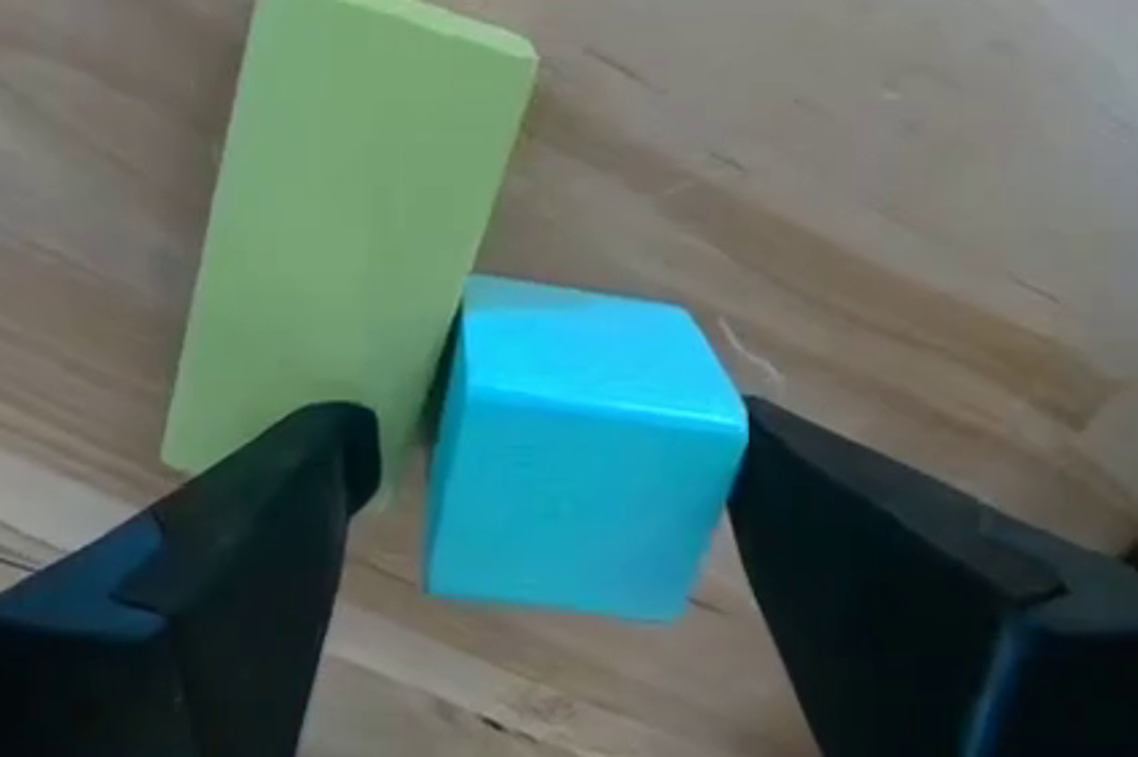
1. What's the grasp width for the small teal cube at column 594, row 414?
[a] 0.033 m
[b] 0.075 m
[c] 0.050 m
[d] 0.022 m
[a] 0.033 m
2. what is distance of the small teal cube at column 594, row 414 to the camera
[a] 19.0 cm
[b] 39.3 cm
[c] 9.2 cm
[c] 9.2 cm
